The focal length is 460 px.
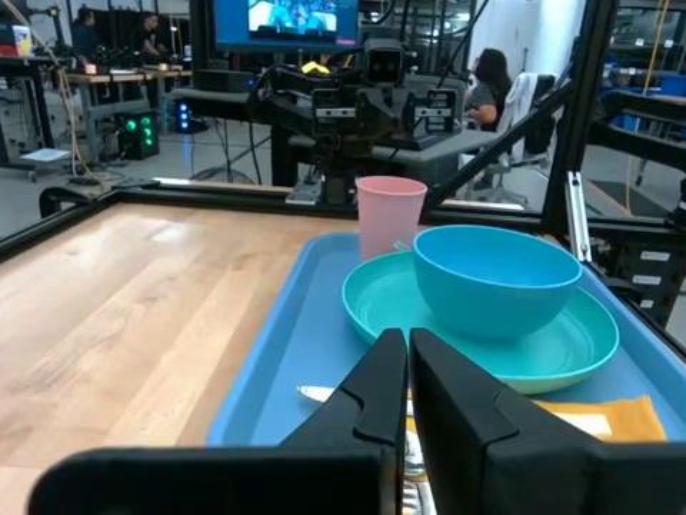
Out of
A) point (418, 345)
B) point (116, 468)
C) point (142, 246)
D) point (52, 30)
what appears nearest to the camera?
point (116, 468)

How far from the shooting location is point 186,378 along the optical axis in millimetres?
368

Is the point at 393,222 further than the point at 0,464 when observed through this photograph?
Yes

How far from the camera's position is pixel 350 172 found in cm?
76.3

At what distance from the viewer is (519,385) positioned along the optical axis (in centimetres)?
32.8

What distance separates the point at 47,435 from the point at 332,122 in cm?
44.1

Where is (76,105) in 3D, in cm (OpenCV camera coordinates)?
(-251.8, -143.9, 444.0)

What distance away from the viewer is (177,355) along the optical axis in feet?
1.302

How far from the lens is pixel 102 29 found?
4.418 meters

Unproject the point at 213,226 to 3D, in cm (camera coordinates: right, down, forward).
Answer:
(-19.5, -4.6, 70.6)

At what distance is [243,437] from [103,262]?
35.6 centimetres

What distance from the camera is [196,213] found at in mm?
761

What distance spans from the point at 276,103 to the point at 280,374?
1.299 ft

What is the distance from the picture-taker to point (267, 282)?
1.755 ft

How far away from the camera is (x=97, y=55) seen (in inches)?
174.78

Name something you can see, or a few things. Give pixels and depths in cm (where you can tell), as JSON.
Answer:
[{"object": "person", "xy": [483, 79]}, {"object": "cup", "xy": [389, 213], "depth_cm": 51.8}]

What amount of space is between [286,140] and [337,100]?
0.574 metres

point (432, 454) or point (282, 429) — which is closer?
point (432, 454)
